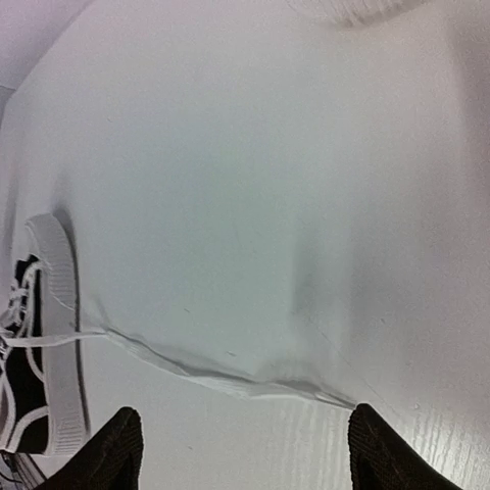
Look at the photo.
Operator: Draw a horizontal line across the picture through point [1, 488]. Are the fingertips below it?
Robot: No.
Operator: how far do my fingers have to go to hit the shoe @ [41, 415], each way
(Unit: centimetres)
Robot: Move the gripper 18.4 centimetres left, 16.1 centimetres down and 9.8 centimetres forward.
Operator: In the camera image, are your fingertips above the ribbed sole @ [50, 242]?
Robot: No.
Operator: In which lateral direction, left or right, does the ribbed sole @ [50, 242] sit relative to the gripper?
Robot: The ribbed sole @ [50, 242]? left.
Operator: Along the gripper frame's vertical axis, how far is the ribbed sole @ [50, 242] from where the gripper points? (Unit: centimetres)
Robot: The gripper's vertical error to the ribbed sole @ [50, 242], expressed in its own frame, is 4.1 centimetres down.
